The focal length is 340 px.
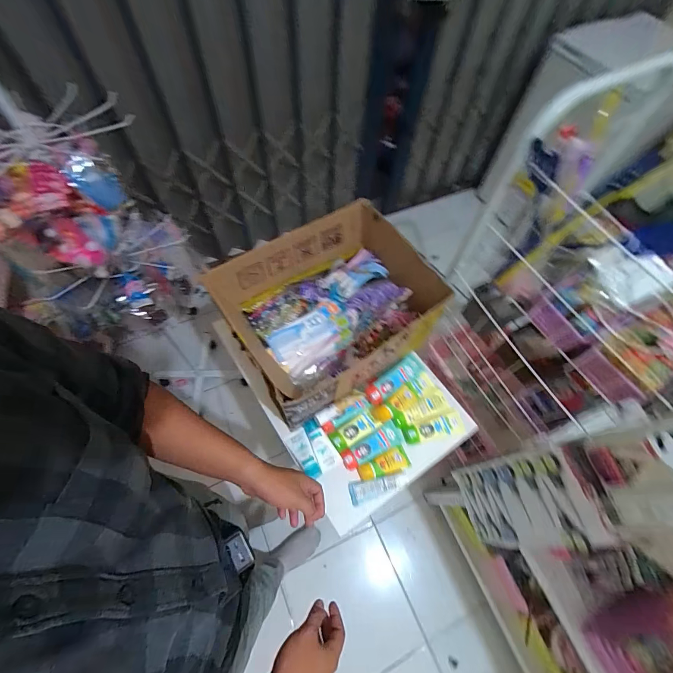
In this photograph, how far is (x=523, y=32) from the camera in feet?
4.836

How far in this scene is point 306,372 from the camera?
733 mm

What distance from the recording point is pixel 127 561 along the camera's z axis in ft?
0.925

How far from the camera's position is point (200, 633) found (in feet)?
1.096

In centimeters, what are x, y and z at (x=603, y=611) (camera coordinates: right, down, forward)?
(54.2, 55.7, 68.0)

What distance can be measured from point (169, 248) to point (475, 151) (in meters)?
1.734

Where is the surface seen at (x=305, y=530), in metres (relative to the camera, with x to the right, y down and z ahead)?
(-0.115, 0.722, 1.249)

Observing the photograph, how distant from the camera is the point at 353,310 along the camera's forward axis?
0.806m

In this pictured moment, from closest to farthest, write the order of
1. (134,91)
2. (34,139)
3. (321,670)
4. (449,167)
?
(321,670), (34,139), (134,91), (449,167)

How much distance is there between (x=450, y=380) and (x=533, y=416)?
31.3 centimetres

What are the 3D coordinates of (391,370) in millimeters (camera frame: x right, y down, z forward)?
(133, 81, 801)

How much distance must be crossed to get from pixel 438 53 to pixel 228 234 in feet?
3.884

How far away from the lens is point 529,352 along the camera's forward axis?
871mm

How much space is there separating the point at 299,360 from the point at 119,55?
1054mm

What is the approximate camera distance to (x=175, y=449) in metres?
0.478

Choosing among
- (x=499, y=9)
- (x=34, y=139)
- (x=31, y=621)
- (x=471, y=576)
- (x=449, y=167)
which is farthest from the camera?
(x=449, y=167)

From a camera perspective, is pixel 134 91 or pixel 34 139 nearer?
pixel 34 139

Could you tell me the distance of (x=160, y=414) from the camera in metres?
0.463

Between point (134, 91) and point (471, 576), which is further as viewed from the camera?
point (471, 576)

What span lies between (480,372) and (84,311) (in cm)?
108.7

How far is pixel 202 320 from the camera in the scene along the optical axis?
1550mm

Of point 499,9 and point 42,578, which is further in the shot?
point 499,9

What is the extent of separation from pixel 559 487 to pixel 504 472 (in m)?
0.154
